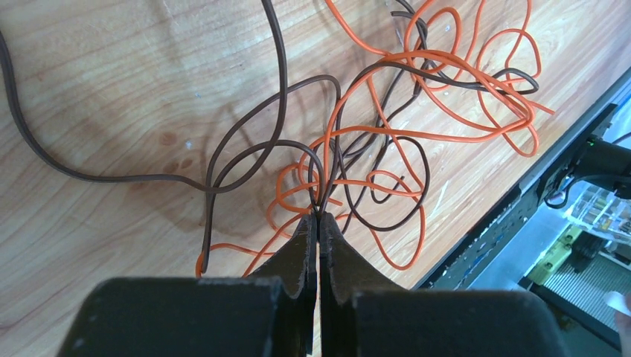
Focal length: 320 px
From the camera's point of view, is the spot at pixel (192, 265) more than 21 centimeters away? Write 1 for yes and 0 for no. 0
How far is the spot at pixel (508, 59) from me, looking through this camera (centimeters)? 22.0
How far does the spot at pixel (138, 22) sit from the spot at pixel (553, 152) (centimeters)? 49.3
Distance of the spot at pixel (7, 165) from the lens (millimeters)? 82
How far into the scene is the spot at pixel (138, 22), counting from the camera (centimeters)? 8.5
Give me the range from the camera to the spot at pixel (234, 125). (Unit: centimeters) 11.7
